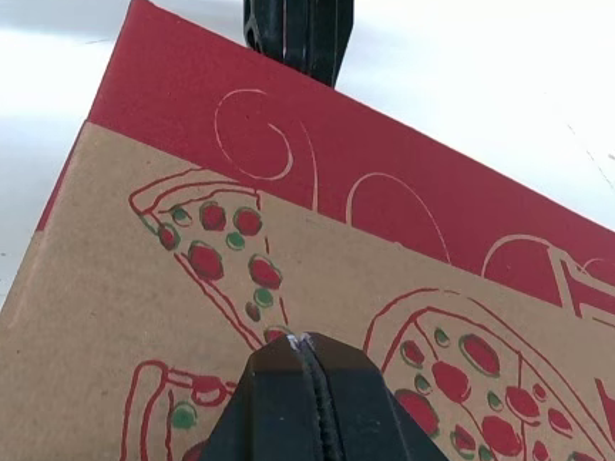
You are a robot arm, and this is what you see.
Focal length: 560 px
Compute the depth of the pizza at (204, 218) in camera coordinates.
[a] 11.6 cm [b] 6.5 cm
a
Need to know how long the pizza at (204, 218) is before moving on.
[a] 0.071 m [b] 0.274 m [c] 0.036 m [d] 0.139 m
c
